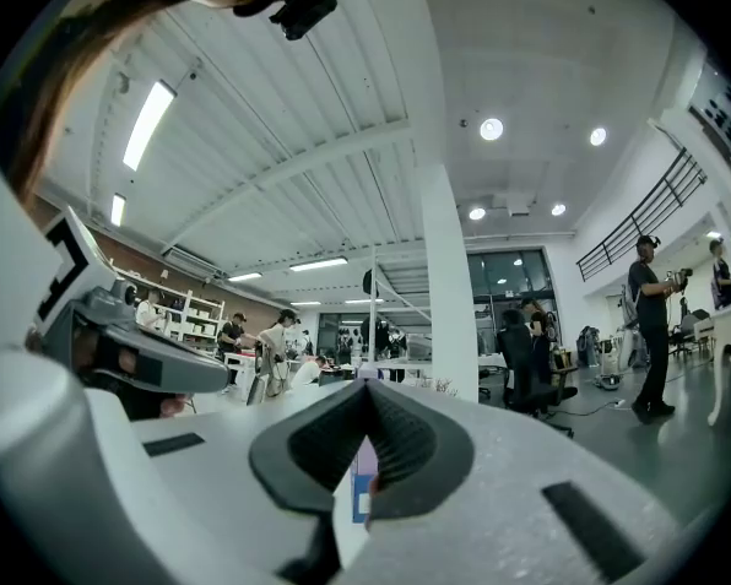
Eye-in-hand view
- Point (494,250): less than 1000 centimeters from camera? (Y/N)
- Y
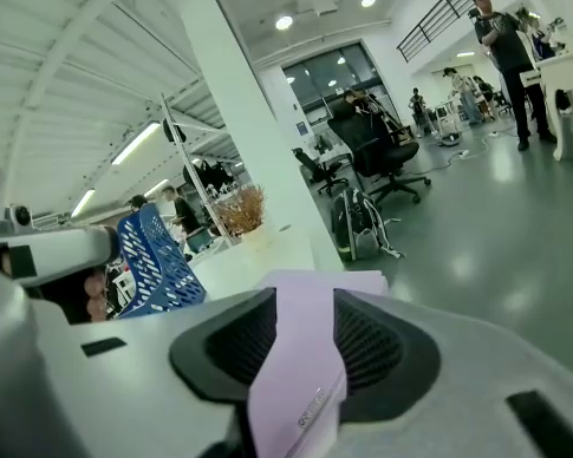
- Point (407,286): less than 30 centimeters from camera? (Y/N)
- N
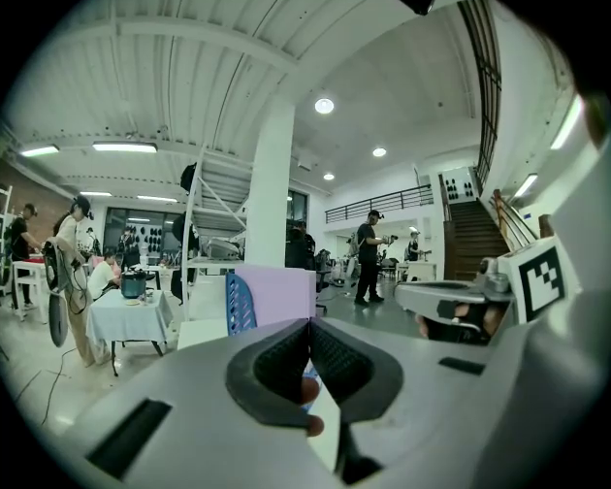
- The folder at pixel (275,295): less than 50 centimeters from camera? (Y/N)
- Y
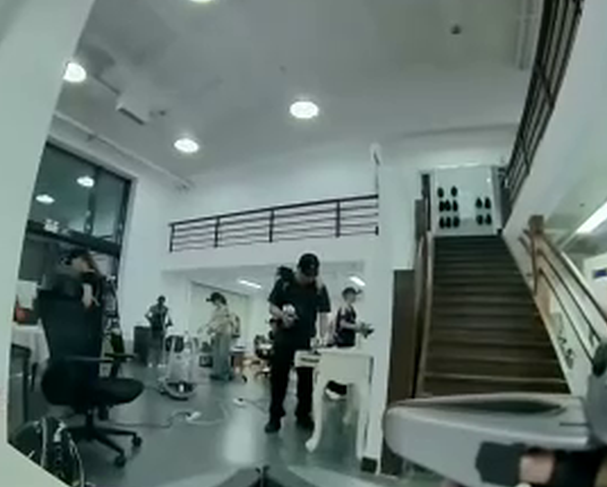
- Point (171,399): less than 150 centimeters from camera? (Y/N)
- N
